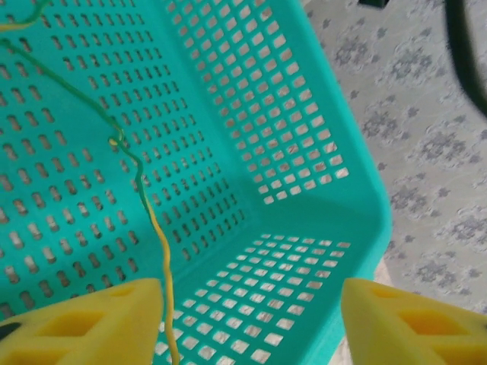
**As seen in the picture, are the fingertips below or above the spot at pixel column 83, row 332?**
In the picture, the fingertips are above the spot at pixel column 83, row 332.

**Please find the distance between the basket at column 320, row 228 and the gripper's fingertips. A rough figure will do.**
Measured at the fingertips, my distance to the basket at column 320, row 228 is 5 inches.

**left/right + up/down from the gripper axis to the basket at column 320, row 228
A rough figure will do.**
Aligning the claw with the basket at column 320, row 228 in the gripper's frame takes 2 inches right and 2 inches down.

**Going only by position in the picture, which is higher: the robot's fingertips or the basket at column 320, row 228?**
In the picture, the basket at column 320, row 228 appears higher than the robot's fingertips.

